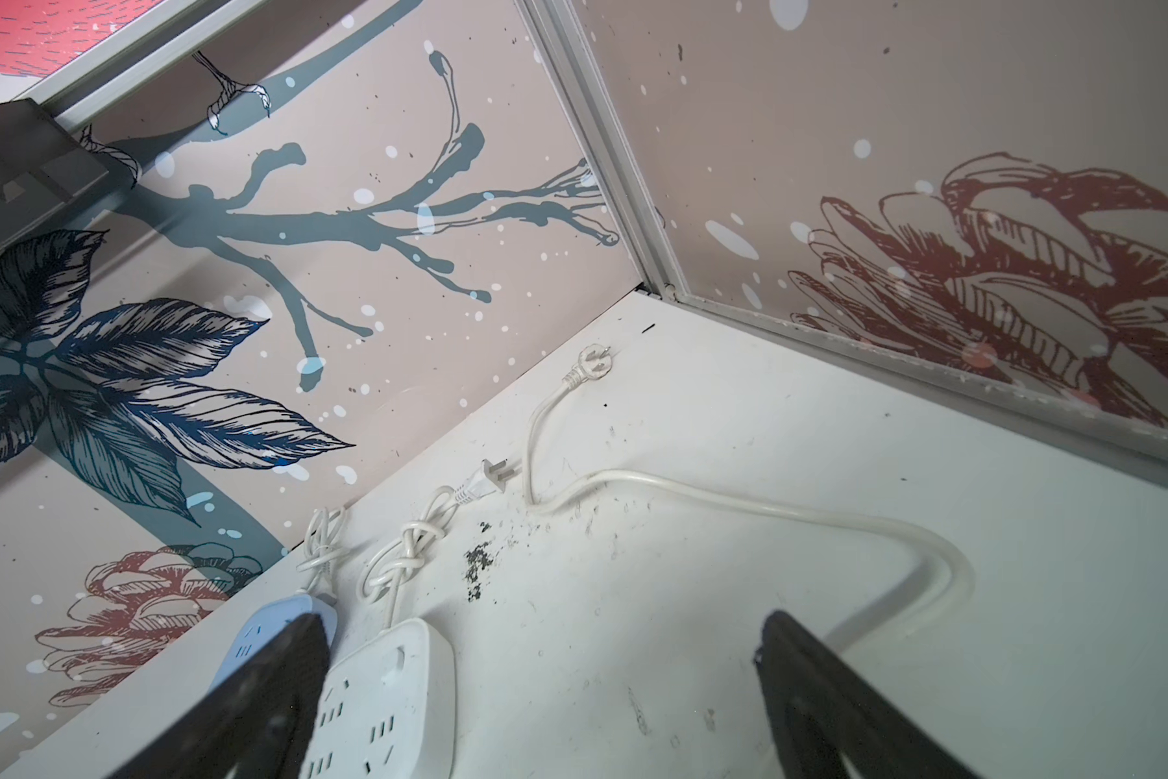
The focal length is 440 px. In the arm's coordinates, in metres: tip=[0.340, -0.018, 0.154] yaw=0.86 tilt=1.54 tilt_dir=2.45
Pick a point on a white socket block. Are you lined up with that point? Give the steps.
White socket block: pixel (383, 734)
Going straight down, the gripper lands: below the picture
Offset right in the picture: about -0.163 m
Offset up in the picture: about 0.063 m
Picture right, in the arm's axes = (cos(yaw), sin(yaw)) = (cos(0.86), sin(0.86)) = (0.652, 0.758)
Picture up, in the arm's axes = (-sin(yaw), cos(yaw)) = (-0.758, 0.652)
Move = offset right * picture right + offset up * picture up = -0.163 * (0.652, 0.758) + 0.063 * (-0.758, 0.652) = (-0.154, -0.082) m
Target = tip + move = (0.340, -0.018) + (-0.154, -0.082) = (0.186, -0.100) m
Distance to move = sqrt((-0.154)^2 + (-0.082)^2) = 0.174 m
Lined up (within 0.02 m)? 0.174 >= 0.02, so no
